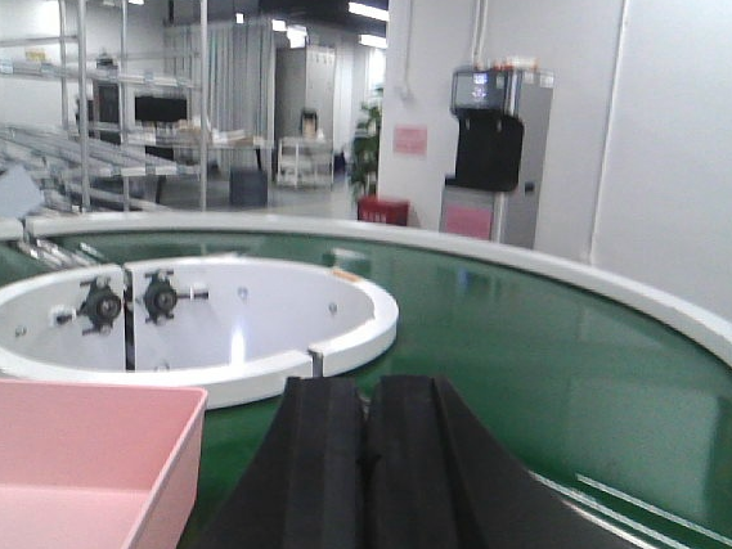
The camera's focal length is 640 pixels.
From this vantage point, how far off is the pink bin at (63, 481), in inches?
22.4 inches.
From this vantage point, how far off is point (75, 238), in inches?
58.9 inches.
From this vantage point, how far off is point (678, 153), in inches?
119.6 inches.
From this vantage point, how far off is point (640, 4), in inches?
119.6 inches.
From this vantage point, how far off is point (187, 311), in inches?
47.6 inches.
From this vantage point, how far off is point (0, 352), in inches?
29.5 inches.
